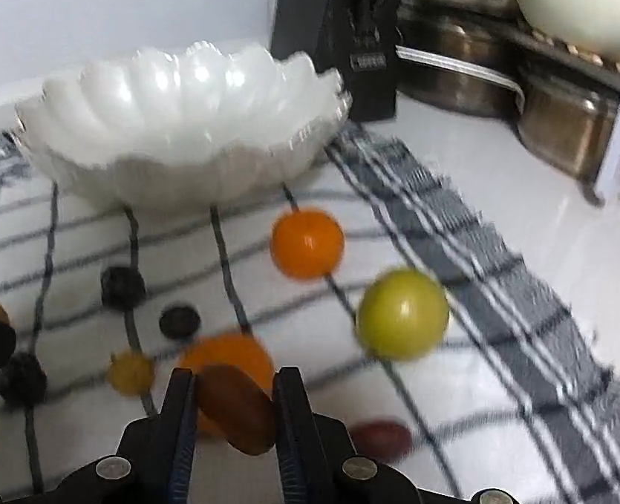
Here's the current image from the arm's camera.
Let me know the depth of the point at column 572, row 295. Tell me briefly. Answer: 286 millimeters.
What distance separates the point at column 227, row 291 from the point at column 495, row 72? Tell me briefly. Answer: Somewhere around 400 millimeters.
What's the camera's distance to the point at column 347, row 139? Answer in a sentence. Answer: It's roughly 429 millimeters from the lens.
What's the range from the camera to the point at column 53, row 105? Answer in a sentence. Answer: I'd say 368 millimeters.
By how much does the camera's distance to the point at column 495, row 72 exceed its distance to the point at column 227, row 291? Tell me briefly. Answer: Looks like 196 millimeters.
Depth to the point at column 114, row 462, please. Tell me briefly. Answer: Maybe 74 millimeters.
